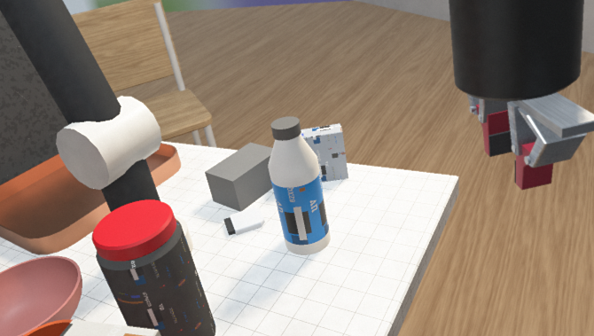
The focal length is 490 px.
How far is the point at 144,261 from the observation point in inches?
15.32

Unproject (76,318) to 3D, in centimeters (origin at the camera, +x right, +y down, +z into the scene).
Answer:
(-23.9, 16.3, 53.3)

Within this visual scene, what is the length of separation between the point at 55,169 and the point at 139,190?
1.376 feet

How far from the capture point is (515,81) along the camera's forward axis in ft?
0.857

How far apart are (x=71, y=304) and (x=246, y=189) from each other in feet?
0.826

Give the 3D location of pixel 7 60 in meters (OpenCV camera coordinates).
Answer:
(-0.481, -0.178, 0.810)

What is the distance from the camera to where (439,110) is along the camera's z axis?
2535 millimetres

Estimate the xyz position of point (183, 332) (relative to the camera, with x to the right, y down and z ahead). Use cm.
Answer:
(-9.9, 14.3, 43.2)

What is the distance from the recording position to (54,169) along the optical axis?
863 mm

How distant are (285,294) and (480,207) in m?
1.448

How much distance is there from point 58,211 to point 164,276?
42.0cm

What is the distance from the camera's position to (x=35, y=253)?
2.136 ft

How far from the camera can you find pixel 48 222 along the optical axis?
71.3 cm

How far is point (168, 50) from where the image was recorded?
1.968 meters

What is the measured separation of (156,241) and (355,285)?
21.6 cm

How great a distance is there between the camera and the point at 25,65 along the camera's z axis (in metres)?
0.837

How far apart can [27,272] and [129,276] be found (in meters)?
0.249

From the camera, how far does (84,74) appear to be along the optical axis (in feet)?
1.569
